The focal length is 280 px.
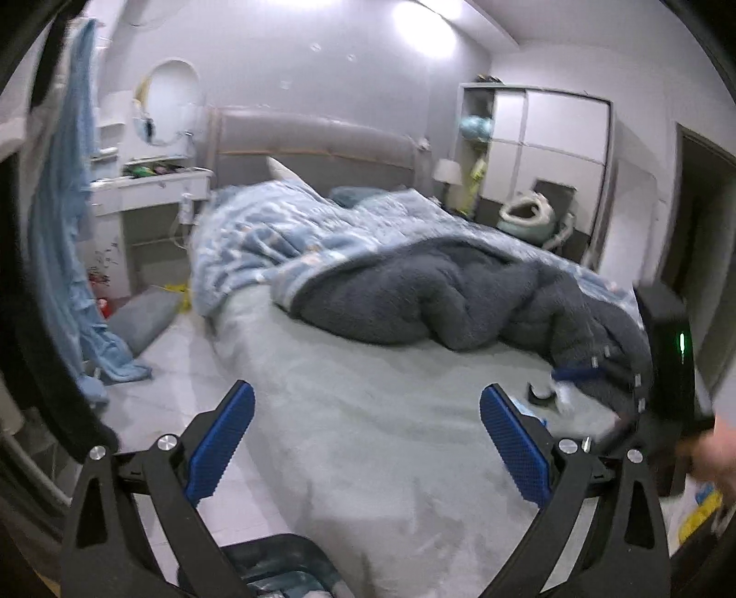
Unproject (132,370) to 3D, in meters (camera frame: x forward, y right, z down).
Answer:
(0.766, -0.874, 0.247)

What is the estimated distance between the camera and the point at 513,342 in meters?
0.501

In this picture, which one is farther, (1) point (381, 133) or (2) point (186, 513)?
(1) point (381, 133)

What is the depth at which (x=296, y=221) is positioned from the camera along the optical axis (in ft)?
2.736

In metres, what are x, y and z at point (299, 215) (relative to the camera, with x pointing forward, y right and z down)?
(0.854, -0.213, -0.286)

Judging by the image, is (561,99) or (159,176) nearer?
(159,176)

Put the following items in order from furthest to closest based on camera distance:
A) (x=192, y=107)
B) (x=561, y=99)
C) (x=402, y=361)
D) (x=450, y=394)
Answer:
(x=561, y=99)
(x=192, y=107)
(x=402, y=361)
(x=450, y=394)

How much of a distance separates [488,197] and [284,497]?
102.29 inches

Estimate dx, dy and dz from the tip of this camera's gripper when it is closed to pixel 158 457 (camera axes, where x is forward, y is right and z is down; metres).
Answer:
(-0.073, -0.061, 0.010)

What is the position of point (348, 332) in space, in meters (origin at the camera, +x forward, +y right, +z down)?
(0.444, -0.027, 0.044)

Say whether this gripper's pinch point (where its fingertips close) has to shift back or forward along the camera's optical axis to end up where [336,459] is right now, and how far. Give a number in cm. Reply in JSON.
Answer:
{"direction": "forward", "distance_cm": 14.2}

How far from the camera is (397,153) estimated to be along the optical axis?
1.915 metres

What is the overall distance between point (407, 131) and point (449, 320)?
84.52 inches

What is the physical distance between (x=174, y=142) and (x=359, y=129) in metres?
1.209

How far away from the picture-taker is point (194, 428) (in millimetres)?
74

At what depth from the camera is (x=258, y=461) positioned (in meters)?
0.466

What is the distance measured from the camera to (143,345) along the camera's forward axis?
90.4cm

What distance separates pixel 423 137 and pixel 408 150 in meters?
0.335

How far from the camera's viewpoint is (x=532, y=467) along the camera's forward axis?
0.064m

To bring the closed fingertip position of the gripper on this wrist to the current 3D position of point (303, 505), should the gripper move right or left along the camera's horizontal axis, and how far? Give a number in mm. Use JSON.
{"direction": "left", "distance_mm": 74}

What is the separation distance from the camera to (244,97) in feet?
4.081

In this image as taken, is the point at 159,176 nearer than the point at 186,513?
No

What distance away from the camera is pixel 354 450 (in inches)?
10.97

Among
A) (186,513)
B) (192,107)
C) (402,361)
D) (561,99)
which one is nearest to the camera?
(186,513)

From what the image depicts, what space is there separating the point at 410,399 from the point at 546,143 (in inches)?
93.21

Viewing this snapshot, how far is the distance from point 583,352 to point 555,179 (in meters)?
1.993

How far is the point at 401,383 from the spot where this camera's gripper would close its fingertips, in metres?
0.258
